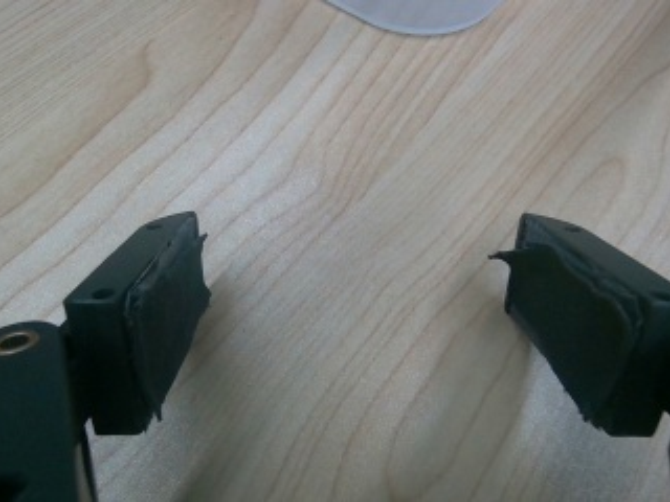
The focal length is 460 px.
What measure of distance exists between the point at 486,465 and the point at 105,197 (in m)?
0.11

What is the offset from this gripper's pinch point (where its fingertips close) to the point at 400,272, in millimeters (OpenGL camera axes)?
(9, -3, 4)

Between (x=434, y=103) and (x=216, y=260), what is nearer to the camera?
(x=216, y=260)

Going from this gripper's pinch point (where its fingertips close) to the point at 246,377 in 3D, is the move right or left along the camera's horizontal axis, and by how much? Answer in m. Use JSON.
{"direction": "left", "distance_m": 0.026}

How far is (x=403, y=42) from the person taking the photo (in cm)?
14.1

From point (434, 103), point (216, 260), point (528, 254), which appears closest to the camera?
point (528, 254)

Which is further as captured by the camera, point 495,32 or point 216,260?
point 495,32

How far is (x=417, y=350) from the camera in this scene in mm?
100

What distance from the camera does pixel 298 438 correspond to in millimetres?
91

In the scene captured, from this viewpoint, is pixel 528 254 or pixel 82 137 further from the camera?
pixel 82 137

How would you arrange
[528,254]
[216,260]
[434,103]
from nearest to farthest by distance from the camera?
[528,254]
[216,260]
[434,103]

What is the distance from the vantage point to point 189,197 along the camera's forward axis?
11.5cm

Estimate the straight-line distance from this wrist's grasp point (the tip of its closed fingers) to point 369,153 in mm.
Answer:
30

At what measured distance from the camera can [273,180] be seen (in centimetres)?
11.8

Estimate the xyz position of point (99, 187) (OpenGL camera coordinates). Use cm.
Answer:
(-6.1, 1.7, -11.6)

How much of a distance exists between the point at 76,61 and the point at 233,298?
3.66 inches

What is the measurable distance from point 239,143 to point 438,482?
9.4cm

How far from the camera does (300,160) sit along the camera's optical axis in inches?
4.76

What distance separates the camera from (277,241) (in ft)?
0.36

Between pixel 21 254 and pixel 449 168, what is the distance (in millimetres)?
109

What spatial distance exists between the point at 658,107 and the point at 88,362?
15.7cm

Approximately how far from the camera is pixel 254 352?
9.9 centimetres

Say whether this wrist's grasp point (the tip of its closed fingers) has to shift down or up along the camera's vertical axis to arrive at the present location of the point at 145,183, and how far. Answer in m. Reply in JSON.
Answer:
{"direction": "up", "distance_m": 0.020}

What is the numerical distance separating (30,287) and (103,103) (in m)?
0.06

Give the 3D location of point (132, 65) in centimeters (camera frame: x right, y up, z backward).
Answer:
(-6.1, 5.6, -13.4)

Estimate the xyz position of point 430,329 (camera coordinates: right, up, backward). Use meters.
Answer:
(0.021, -0.018, -0.102)

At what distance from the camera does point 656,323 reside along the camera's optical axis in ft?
0.21
